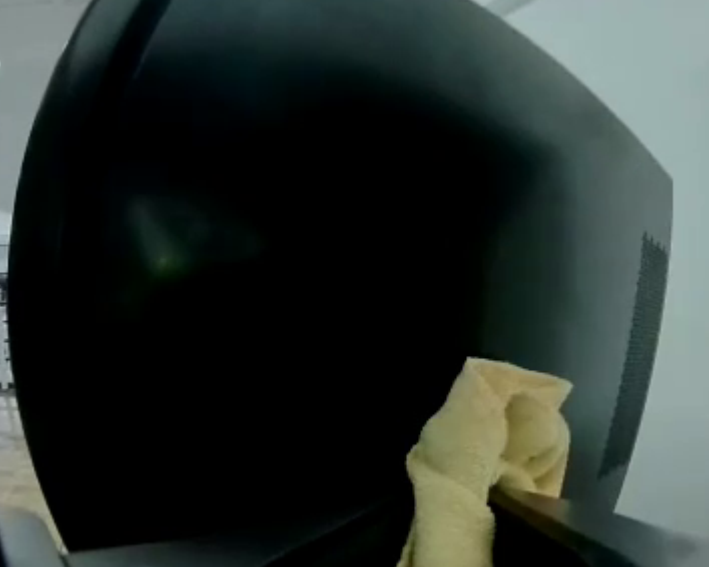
How far do you reckon the point at (485,475) is from the cloth at (461,551)? Roughly is fine. -> That's roughly 25 mm.
What's the 3D distance the point at (465,483) to the point at (703,501)? Roughly is fine. -> 539 mm
Which of the point at (583,335) and the cloth at (461,551) is at the front, depth-wise? -> The cloth at (461,551) is the nearer one.
Give the range difference of the point at (575,229) relative to the point at (485,475). Roughly is fine. -> About 58 mm.
